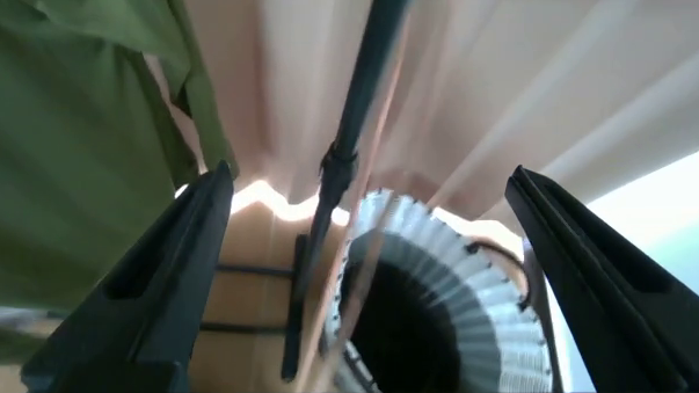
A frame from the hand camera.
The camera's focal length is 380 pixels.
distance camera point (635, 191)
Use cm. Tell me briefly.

Close to 85.5 cm.

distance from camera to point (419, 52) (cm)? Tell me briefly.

I'd say 54.7 cm.

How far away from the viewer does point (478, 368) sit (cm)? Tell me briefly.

Looks like 81.6 cm.

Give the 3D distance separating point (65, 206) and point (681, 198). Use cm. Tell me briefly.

approx 105.0 cm

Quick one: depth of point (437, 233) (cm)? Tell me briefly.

Depth: 76.3 cm.

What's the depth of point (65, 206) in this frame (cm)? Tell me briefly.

41.2 cm from the camera.

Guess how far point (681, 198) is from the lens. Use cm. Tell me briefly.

Approximately 75.6 cm.

